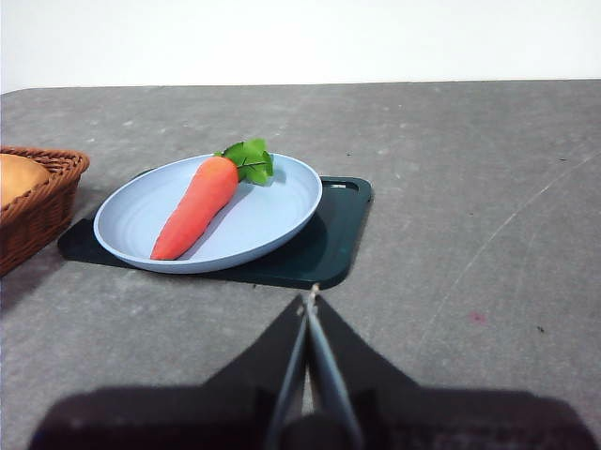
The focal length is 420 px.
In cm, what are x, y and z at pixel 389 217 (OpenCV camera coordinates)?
(7.4, -0.6, 38.7)

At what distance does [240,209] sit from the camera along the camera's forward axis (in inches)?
15.85

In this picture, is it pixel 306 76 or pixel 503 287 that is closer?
pixel 503 287

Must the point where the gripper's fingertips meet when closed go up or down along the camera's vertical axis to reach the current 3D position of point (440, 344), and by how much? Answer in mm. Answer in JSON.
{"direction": "down", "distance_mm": 46}

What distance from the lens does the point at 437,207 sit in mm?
392

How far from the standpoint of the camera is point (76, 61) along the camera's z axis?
853mm

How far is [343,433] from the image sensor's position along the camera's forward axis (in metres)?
0.080

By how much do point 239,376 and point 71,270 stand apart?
1.095 ft

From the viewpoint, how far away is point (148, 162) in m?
0.534

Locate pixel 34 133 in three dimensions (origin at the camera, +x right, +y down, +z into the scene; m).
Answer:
(-0.430, -0.142, 0.667)

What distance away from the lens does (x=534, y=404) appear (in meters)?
0.056

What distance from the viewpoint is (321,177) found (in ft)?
1.465

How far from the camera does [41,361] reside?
0.279 meters

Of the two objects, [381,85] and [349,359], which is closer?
[349,359]

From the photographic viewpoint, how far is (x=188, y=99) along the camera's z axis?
74.6cm

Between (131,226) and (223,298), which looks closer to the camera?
(223,298)

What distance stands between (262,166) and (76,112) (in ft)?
1.584

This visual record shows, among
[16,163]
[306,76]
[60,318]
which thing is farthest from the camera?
[306,76]

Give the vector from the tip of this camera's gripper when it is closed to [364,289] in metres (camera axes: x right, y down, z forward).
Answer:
(0.041, 0.019, 0.187)

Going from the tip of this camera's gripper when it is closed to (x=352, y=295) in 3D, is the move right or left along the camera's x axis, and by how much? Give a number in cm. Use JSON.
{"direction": "right", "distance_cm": 3.1}

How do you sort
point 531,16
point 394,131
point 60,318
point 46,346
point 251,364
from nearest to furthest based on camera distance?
point 251,364 < point 46,346 < point 60,318 < point 394,131 < point 531,16

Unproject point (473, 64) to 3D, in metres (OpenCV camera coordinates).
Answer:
(0.266, -0.257, 0.684)

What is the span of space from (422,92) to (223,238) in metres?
0.452

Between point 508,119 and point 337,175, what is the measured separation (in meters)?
0.255

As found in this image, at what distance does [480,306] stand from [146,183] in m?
0.324

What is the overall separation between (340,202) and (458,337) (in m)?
0.179

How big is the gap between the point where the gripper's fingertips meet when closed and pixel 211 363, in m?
0.167
